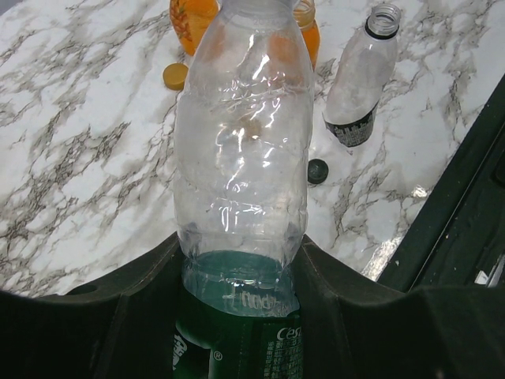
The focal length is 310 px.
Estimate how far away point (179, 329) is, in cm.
10.9
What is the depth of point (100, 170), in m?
0.402
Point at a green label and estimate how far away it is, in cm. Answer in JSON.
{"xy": [218, 345], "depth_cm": 8.9}
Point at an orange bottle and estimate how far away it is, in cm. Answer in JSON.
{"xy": [192, 16], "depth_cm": 39.5}
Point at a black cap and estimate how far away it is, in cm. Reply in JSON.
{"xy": [318, 167], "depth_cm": 37.8}
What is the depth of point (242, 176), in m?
0.090
